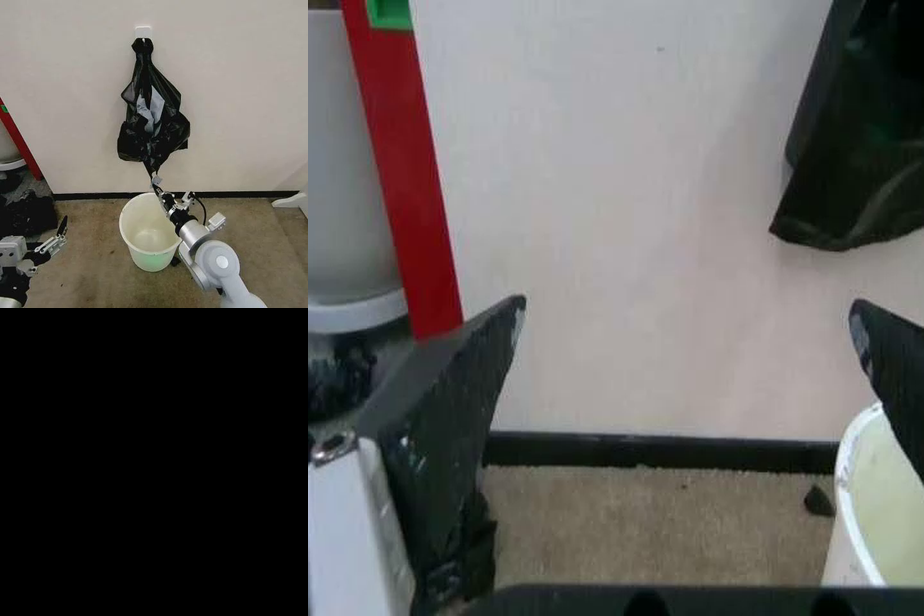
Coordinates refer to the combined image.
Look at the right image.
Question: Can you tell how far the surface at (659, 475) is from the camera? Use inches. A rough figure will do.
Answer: 28in

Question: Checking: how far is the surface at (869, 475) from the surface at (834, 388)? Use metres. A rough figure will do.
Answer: 0.22m

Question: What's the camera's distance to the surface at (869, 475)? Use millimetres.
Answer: 421mm

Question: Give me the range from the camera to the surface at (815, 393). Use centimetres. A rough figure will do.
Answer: 63cm

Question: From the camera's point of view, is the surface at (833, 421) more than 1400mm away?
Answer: no

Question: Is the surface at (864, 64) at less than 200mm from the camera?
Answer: no

